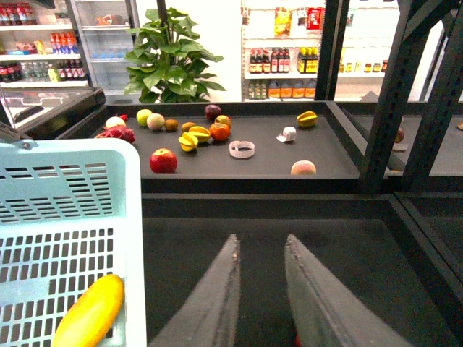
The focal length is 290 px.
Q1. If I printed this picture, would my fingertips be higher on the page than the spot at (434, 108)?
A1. no

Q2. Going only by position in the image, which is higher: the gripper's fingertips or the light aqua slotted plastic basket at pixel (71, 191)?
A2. the light aqua slotted plastic basket at pixel (71, 191)

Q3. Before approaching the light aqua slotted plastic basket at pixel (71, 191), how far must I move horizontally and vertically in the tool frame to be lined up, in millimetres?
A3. left by 247 millimetres / down by 162 millimetres

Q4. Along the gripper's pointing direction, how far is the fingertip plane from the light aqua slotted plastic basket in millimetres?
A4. 280 millimetres

